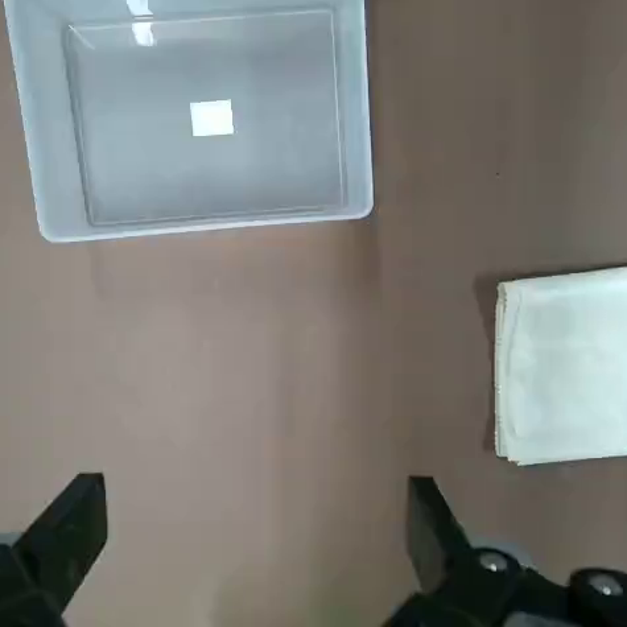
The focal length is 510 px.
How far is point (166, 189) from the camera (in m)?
0.58
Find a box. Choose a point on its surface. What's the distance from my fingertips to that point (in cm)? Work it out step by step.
Where the fingertips would meet: pixel (260, 483), depth: about 15.6 cm
Box: pixel (194, 119), depth: about 57.1 cm
Forward = object depth - fingertip depth = 57.1 - 15.6 = 41.5 cm
Right of the fingertips: about -9.5 cm
Down from the fingertips: about -27.2 cm
Total distance = sqrt(forward^2 + right^2 + down^2) = sqrt(41.5^2 + (-9.5)^2 + (-27.2)^2) = 50.5 cm
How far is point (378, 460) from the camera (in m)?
0.65
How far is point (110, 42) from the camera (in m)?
0.55
